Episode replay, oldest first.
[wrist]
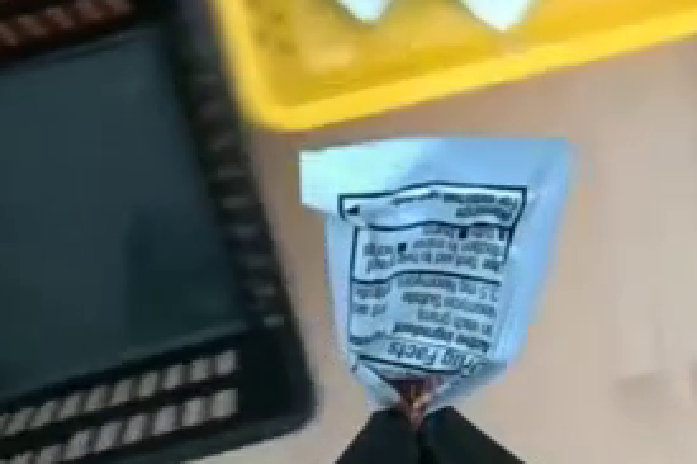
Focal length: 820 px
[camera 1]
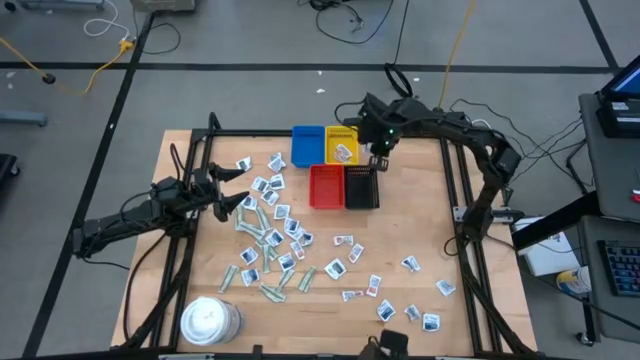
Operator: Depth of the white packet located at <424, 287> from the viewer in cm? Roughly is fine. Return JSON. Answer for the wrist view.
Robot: {"estimate_cm": 10}
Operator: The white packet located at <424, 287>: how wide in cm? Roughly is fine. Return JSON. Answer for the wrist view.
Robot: {"estimate_cm": 3}
